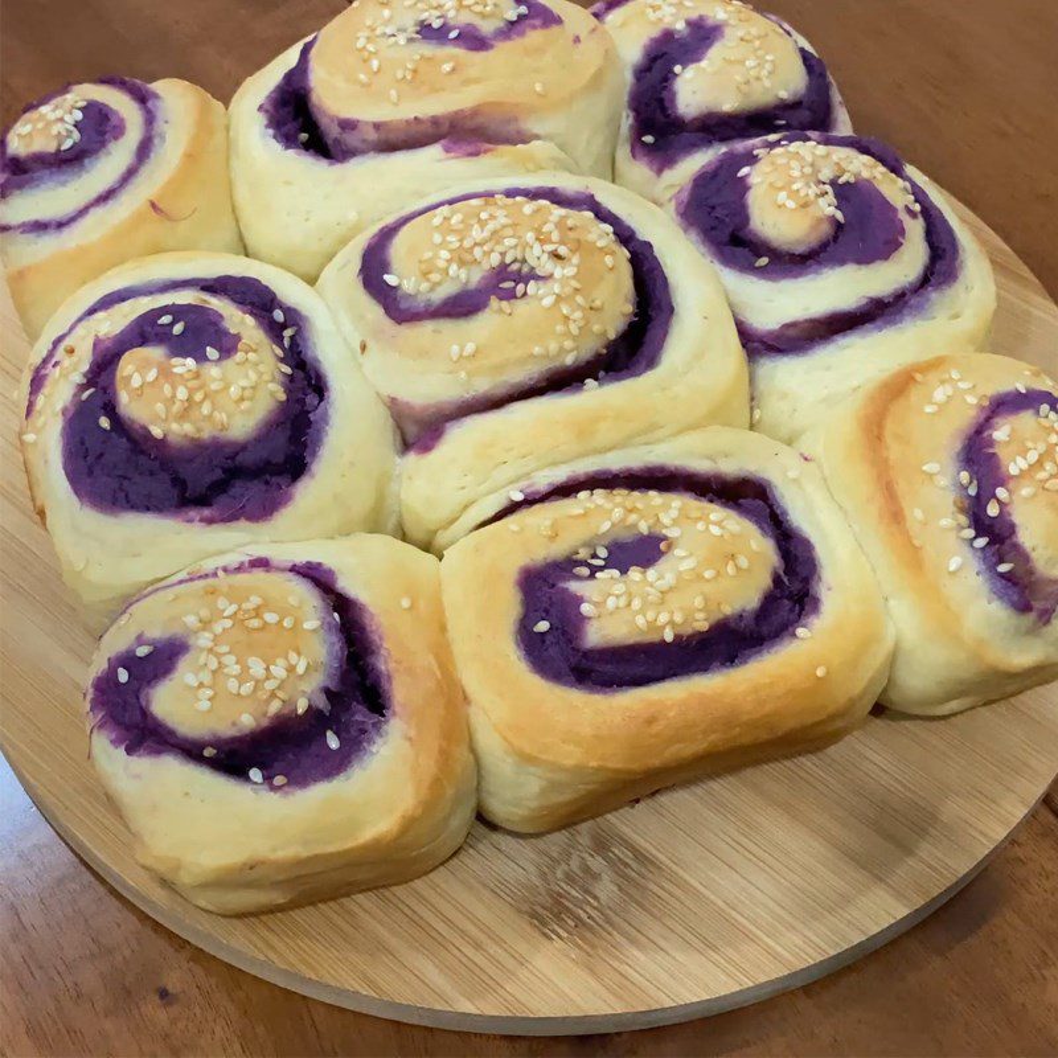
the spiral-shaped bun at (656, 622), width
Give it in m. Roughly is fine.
Approximately 0.08 m

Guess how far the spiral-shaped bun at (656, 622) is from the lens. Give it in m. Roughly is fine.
Approximately 0.31 m

